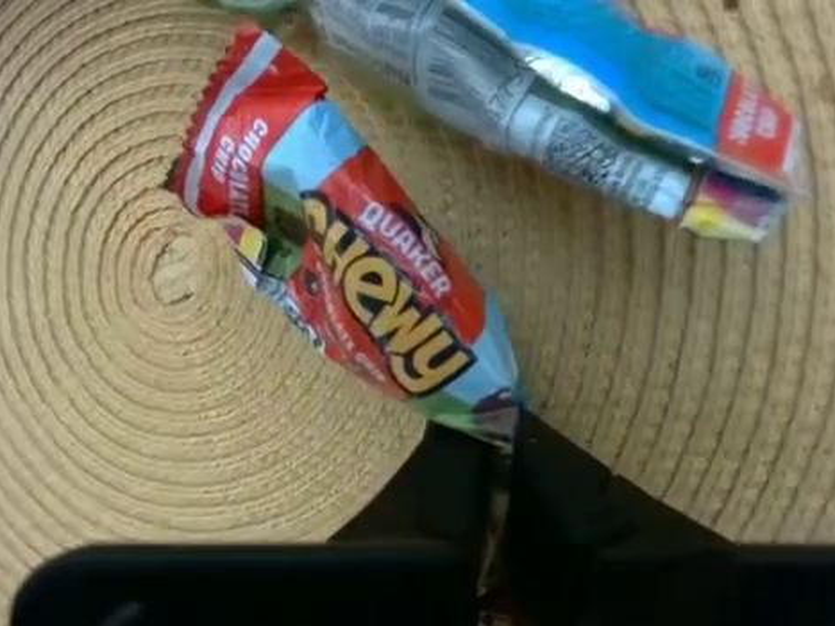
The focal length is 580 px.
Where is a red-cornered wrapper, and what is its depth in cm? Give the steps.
Position in the image: (279, 172)
Endpoints: (207, 88), (509, 444)
Apparent span = sqrt((509 - 207)**2 + (444 - 88)**2) = 467 px
Actual span ~ 7.4 cm
Depth = focal length * actual span / apparent span = 580 * 7.4 / 467 = 9.2 cm
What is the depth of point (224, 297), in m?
0.128
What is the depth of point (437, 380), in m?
0.085
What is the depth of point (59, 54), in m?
0.136
